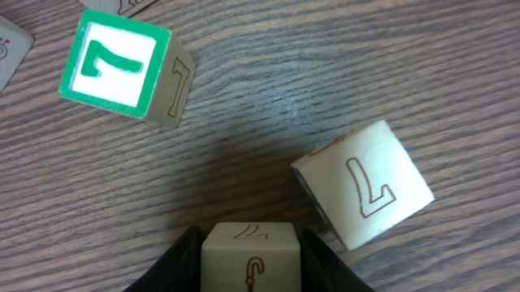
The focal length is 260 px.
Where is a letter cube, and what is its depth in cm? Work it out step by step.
Position in the image: (363, 182)
Endpoints: (335, 138), (390, 226)
Apparent size = √((390 − 335)² + (226 − 138)²) = 104 px
True size ≈ 3.0 cm
Distance = focal length × true size / apparent size = 260 × 3.0 / 104 = 7.5 cm
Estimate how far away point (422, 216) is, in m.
0.105
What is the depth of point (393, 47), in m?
0.108
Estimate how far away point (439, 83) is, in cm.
10.7
